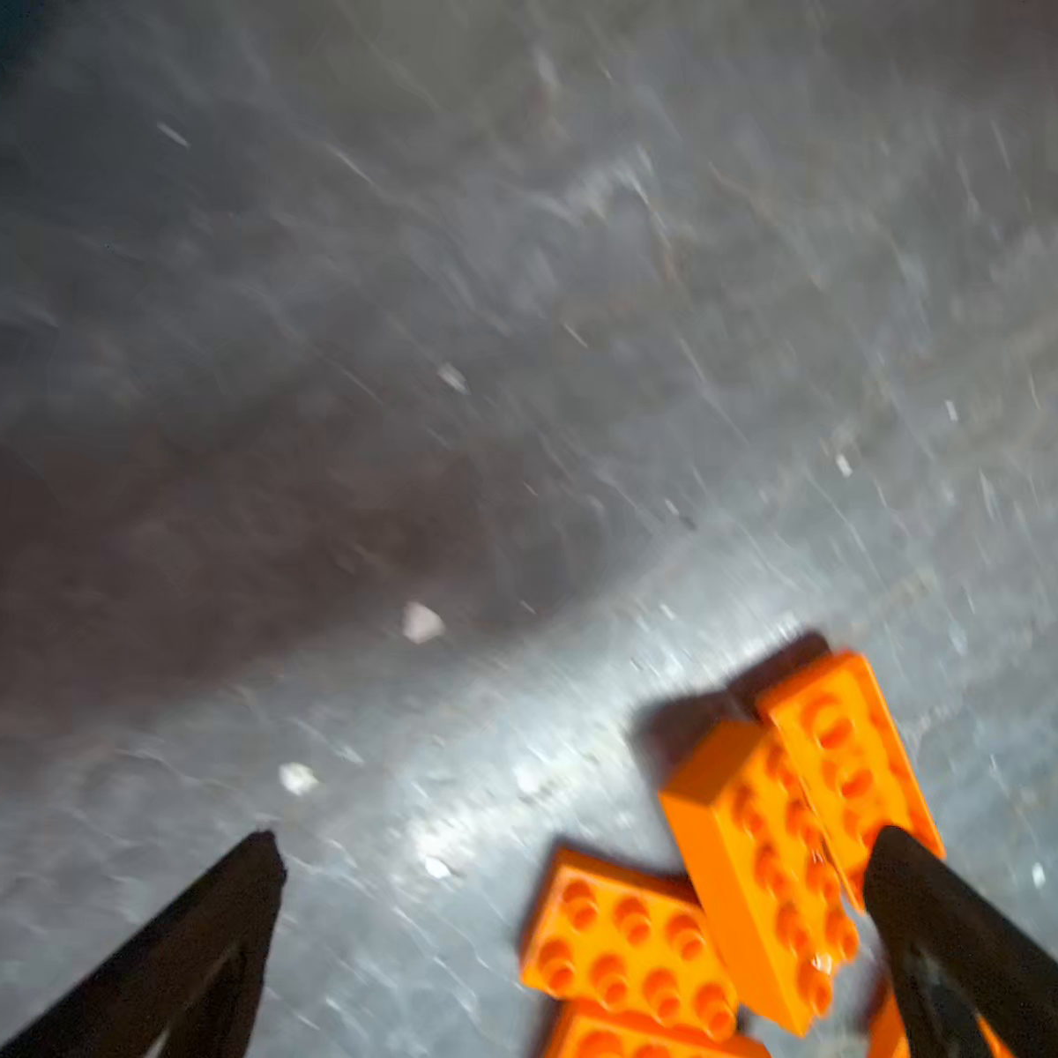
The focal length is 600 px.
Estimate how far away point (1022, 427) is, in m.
0.184
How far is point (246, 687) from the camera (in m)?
0.149
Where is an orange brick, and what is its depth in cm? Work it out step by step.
Location: (771, 890)
Edge pixels: (702, 902), (824, 852)
Size in pixels = √((824 − 702)² + (902 − 852)²) = 132 px
Actual size ≈ 3.5 cm
Depth = focal length × actual size / size in pixels = 600 × 3.5 / 132 = 15.9 cm
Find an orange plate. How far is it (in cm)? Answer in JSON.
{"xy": [823, 711], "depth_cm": 16.5}
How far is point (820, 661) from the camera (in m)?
0.178
